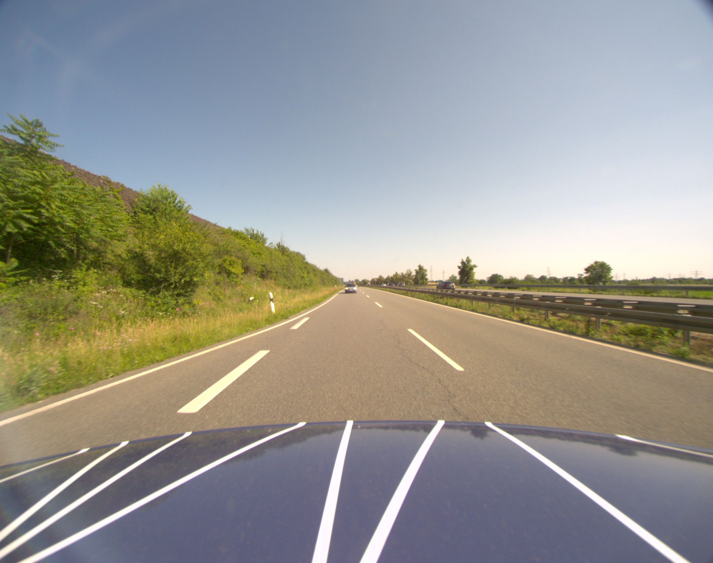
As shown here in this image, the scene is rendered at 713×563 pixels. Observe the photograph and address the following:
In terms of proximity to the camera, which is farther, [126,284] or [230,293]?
[230,293]

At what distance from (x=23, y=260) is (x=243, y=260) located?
486 inches

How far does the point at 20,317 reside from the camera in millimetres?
6735

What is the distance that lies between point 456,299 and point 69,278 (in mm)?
20063

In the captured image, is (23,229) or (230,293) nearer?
(23,229)

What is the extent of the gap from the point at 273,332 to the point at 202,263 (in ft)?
19.4

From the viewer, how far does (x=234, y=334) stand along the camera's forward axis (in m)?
8.24

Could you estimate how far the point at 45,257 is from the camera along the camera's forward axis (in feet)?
28.2

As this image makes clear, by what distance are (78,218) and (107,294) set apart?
9.93ft

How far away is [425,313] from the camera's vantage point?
13.6 metres

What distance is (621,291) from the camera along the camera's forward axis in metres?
26.3

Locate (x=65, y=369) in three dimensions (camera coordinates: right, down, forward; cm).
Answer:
(-512, 155, 456)

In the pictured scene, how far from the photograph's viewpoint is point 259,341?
794 cm

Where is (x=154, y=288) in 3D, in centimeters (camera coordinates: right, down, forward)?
(-954, 34, 1239)

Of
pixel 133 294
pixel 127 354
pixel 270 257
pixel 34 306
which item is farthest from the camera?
pixel 270 257

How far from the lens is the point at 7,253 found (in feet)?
25.4

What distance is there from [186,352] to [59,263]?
7833 millimetres

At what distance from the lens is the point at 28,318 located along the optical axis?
6.81m

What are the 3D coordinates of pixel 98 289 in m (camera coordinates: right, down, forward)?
(-9.72, 0.32, 9.85)

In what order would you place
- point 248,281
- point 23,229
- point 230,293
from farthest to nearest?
point 248,281 → point 230,293 → point 23,229

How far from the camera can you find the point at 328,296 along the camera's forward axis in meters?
29.2

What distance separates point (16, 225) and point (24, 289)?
2.48 meters

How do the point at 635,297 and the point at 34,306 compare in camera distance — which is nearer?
the point at 34,306
